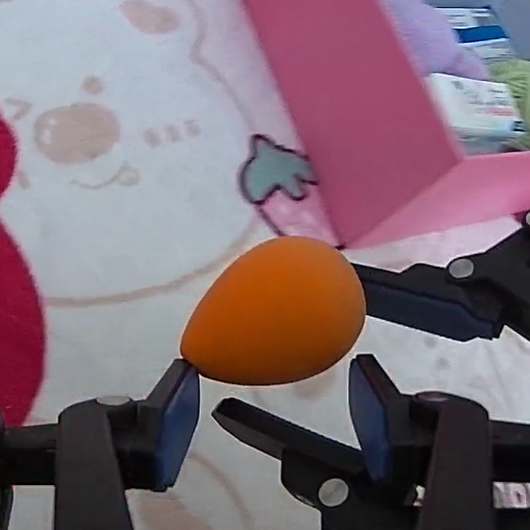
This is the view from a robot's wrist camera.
The distance from the camera to the pink box at column 394, row 174 is 31.2 cm.
A grasp on the orange sponge at column 281, row 313 requires a jaw opening of about 4.4 cm.
